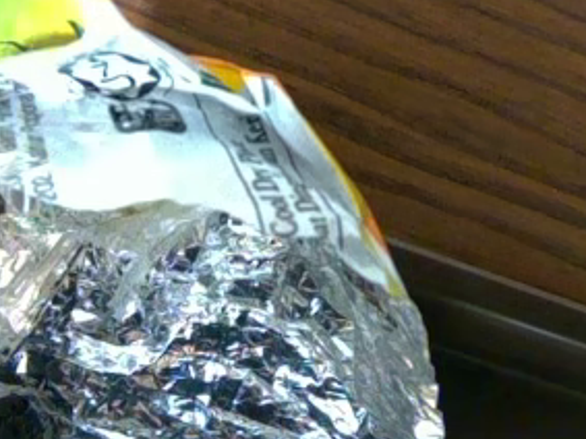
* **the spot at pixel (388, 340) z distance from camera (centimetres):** 8.3
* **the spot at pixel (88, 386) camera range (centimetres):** 8.6
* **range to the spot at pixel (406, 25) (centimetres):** 10.2
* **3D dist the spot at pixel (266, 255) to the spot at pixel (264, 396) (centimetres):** 1.8
